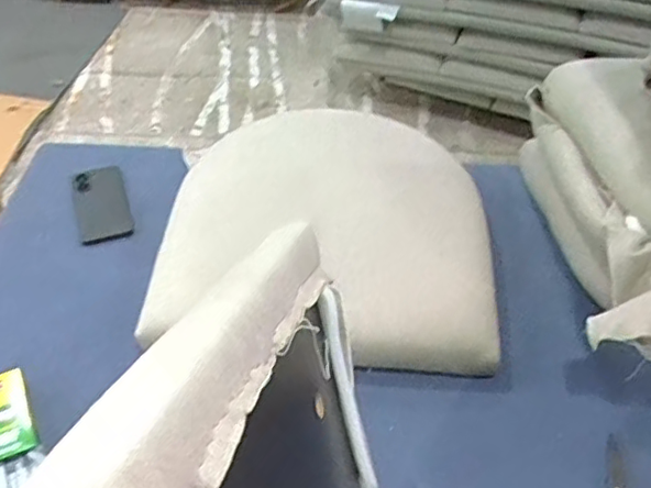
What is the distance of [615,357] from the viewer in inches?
32.25

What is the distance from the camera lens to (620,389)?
795mm

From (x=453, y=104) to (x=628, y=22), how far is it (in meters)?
0.735

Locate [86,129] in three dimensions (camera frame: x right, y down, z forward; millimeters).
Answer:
(-858, -412, 2343)

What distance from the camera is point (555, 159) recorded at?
958 millimetres

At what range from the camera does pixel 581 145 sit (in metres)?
0.907

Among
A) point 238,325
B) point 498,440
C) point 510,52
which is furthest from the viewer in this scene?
point 510,52

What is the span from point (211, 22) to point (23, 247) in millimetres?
2034

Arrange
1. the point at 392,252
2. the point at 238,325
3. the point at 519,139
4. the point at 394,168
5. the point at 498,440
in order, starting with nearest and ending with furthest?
the point at 238,325 < the point at 498,440 < the point at 392,252 < the point at 394,168 < the point at 519,139

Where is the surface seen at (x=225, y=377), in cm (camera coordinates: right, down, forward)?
(-5.0, 6.7, 32.9)

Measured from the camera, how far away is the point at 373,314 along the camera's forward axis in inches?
32.82

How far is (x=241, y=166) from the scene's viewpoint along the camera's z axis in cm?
95.0

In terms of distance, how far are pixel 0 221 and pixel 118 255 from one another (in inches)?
9.12

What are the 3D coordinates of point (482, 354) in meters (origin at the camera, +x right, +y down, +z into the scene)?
(0.197, 0.139, 0.821)

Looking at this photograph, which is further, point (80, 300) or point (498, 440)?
point (80, 300)

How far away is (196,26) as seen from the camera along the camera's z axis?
9.178 ft

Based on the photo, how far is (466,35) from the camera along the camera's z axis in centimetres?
199.7

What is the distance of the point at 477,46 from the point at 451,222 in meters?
1.283

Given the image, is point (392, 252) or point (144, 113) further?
point (144, 113)

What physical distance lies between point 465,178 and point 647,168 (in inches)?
9.97

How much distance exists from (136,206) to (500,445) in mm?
625

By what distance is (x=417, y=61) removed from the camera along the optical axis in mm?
2196

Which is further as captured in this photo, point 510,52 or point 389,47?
point 389,47
